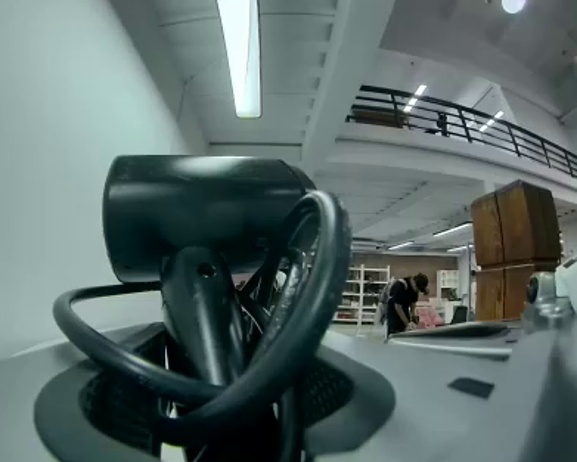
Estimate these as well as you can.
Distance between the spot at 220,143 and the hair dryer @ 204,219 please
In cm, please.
276.3 cm
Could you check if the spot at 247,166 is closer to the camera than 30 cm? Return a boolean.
true
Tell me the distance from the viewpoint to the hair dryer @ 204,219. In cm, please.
11.0 cm
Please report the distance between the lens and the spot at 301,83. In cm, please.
168.6 cm
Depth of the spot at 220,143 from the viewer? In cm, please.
253.8 cm
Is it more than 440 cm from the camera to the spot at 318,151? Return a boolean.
false
